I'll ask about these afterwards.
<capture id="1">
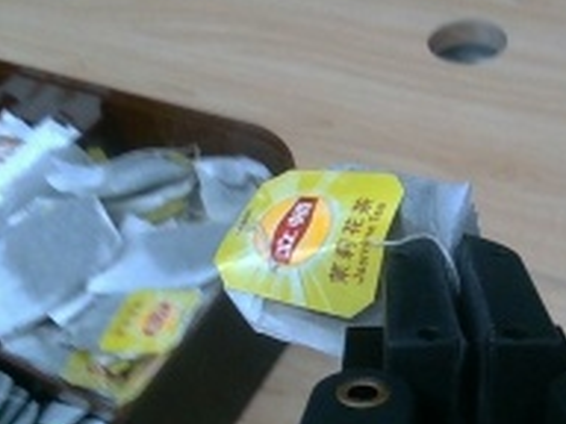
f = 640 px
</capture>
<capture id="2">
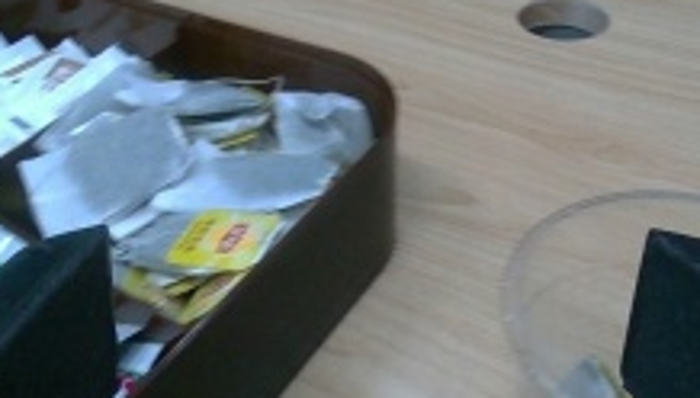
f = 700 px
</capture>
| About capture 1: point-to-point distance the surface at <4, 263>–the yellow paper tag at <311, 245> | 17.8 centimeters. |
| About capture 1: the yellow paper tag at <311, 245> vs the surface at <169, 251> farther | The surface at <169, 251>. |
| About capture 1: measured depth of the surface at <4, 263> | 26.9 centimeters. |
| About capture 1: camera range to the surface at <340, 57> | 41.7 centimeters. |
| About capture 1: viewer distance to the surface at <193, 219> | 28.1 centimeters. |
